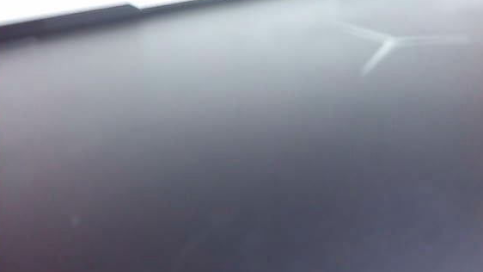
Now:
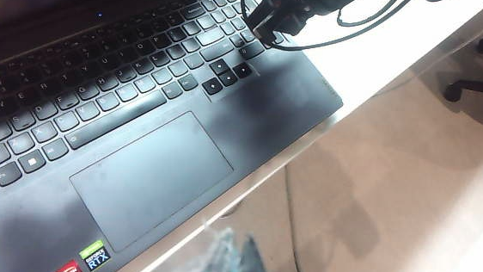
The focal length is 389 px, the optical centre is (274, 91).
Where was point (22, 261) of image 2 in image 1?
out of view
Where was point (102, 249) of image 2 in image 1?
out of view
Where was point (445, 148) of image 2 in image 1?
out of view
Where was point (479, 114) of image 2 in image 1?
out of view
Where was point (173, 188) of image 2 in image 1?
out of view
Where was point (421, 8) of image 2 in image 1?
out of view
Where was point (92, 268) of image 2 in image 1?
out of view
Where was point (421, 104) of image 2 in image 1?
out of view
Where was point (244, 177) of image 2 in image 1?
out of view
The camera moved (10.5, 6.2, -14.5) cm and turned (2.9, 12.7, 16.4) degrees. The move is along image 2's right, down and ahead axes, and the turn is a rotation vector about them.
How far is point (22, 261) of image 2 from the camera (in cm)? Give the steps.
In image 1: out of view, so can't triangulate
Depth by eye ≈ 29.5 cm
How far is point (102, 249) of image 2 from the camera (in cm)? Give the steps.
In image 1: out of view, so can't triangulate
Depth by eye ≈ 31.4 cm
